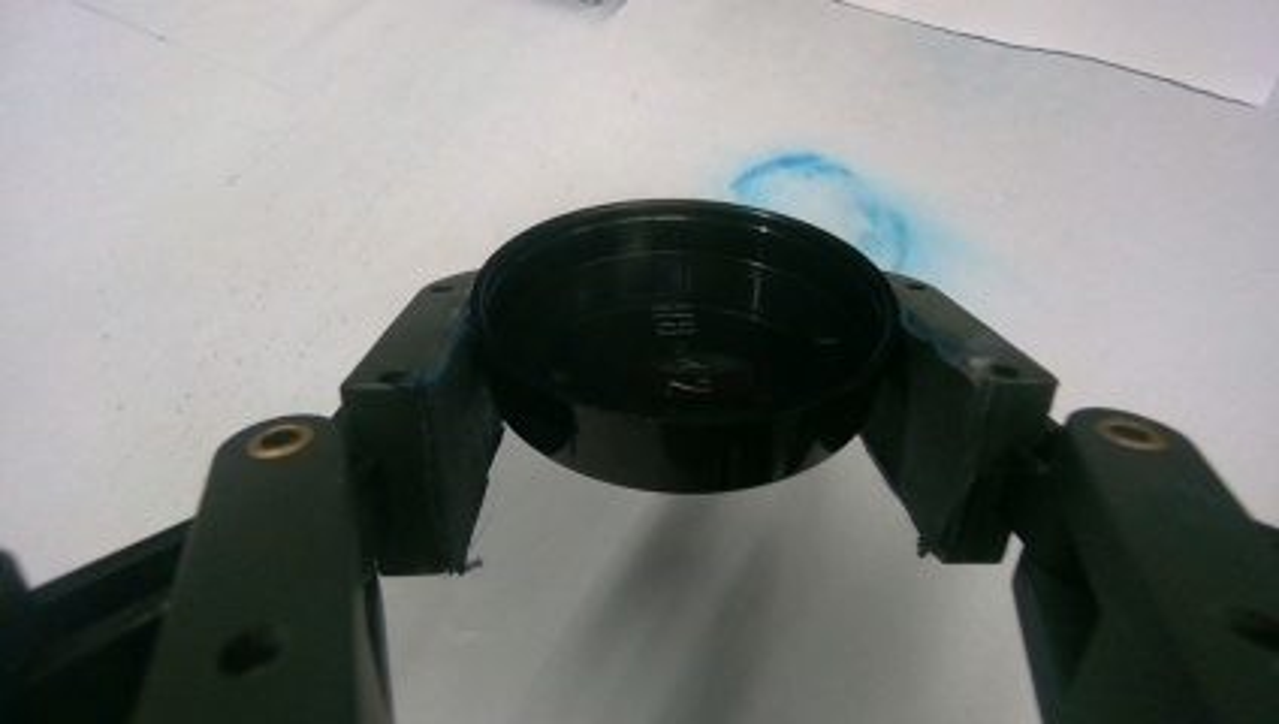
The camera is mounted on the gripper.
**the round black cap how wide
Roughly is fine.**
Around 5 cm

